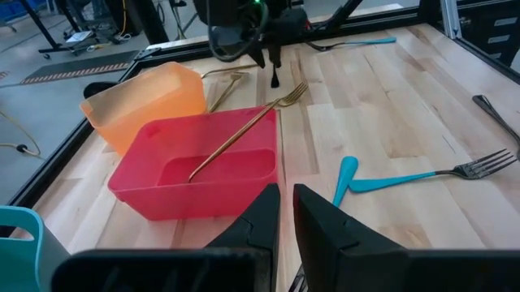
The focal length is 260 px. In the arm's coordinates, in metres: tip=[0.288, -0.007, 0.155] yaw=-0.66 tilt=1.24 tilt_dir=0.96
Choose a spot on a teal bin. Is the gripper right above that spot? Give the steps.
Teal bin: at (29, 251)
Spot straight below the gripper: below the image
Gap right in the image ≈ -0.242 m
Gap up in the image ≈ 0.053 m
Image right, in the arm's axes = (cos(yaw), sin(yaw)) = (cos(-0.66), sin(-0.66)) = (0.790, -0.613)
Image up, in the arm's axes = (-sin(yaw), cos(yaw)) = (0.613, 0.790)
Move = gap right * image right + gap up * image up = -0.242 * (0.790, -0.613) + 0.053 * (0.613, 0.790) = (-0.159, 0.190) m
New position = tip + move = (0.288, -0.007) + (-0.159, 0.190) = (0.129, 0.183) m
Distance to move = sqrt((-0.159)^2 + 0.190^2) = 0.248 m
Lined up (within 0.02 m)? 0.248 >= 0.02, so no
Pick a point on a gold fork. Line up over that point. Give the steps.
Gold fork: at (293, 96)
Spot straight below the gripper: below the image
Gap right in the image ≈ 0.023 m
Gap up in the image ≈ 0.351 m
Image right, in the arm's axes = (cos(yaw), sin(yaw)) = (cos(-0.66), sin(-0.66)) = (0.790, -0.613)
Image up, in the arm's axes = (-sin(yaw), cos(yaw)) = (0.613, 0.790)
Move = gap right * image right + gap up * image up = 0.023 * (0.790, -0.613) + 0.351 * (0.613, 0.790) = (0.233, 0.263) m
New position = tip + move = (0.288, -0.007) + (0.233, 0.263) = (0.521, 0.256) m
Distance to move = sqrt(0.233^2 + 0.263^2) = 0.351 m
Lined up to begin with (within 0.02 m)? 0.351 >= 0.02, so no
